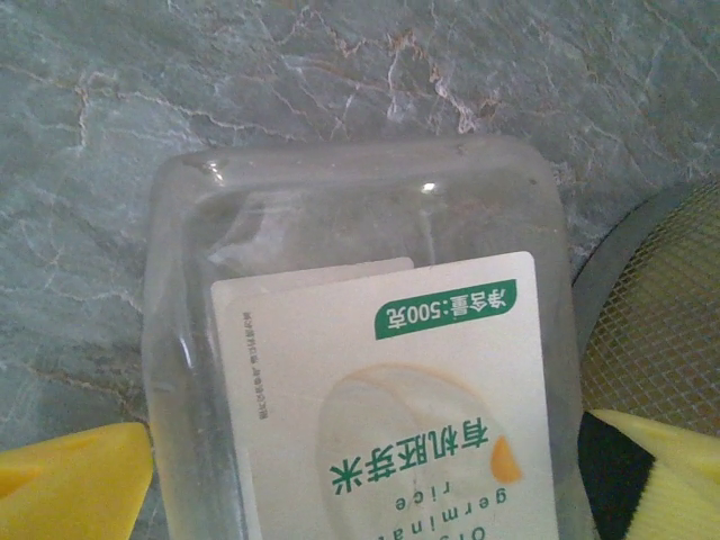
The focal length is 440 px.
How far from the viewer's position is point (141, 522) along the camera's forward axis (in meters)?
0.114

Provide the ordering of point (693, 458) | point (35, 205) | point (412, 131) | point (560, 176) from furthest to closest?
1. point (560, 176)
2. point (412, 131)
3. point (35, 205)
4. point (693, 458)

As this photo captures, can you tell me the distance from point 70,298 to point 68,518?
0.055 metres

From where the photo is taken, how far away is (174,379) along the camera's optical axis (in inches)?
4.58

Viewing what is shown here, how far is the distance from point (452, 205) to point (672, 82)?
4.55 inches

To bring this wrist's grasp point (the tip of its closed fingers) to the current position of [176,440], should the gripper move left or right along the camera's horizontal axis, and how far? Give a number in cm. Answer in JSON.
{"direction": "left", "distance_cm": 4.9}

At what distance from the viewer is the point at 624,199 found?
0.556 feet

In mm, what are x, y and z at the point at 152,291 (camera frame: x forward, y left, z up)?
(114, 52, -5)

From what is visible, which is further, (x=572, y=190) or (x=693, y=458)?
(x=572, y=190)

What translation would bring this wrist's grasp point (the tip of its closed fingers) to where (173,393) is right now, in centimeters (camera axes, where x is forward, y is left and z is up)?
(2.3, 4.9, 0.2)

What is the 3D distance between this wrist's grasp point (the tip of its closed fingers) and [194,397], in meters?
0.050

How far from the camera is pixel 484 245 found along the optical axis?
0.147m

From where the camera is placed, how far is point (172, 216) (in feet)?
0.380

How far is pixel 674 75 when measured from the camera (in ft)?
0.582

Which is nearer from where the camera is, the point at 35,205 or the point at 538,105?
the point at 35,205

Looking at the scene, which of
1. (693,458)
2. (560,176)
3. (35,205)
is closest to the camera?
(693,458)

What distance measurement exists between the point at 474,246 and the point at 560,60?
77mm

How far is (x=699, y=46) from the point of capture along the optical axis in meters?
0.182

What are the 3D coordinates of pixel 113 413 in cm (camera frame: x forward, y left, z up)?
(11.2, 6.1, -3.6)

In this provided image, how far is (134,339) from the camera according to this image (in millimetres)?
113

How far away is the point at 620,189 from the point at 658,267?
4.3cm

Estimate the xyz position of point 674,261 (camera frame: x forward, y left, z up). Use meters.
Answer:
(0.135, -0.098, 0.003)

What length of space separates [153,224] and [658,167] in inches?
7.34

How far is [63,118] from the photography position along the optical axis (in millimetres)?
107

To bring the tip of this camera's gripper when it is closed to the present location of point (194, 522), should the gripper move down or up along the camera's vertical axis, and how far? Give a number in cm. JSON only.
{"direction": "down", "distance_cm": 3.3}

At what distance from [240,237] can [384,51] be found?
0.237 feet
